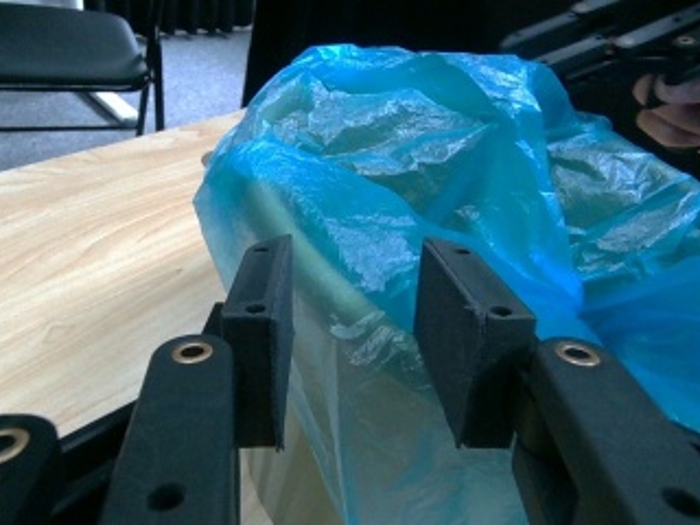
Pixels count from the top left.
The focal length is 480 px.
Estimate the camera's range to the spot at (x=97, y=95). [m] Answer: About 1.626 metres.
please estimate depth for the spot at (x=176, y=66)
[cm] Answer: About 206.0 centimetres.
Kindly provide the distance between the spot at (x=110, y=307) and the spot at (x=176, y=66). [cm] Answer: About 204.6 centimetres.
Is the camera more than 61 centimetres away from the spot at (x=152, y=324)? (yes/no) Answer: No.
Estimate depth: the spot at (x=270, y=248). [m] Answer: About 0.100 metres.
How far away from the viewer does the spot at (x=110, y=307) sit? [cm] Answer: About 32.8 centimetres.
